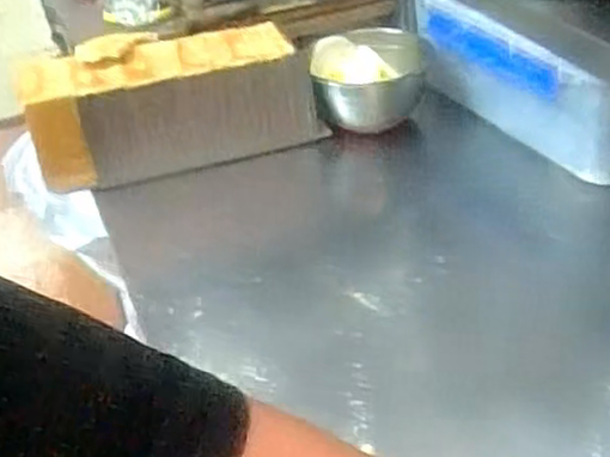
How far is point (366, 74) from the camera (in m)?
1.056
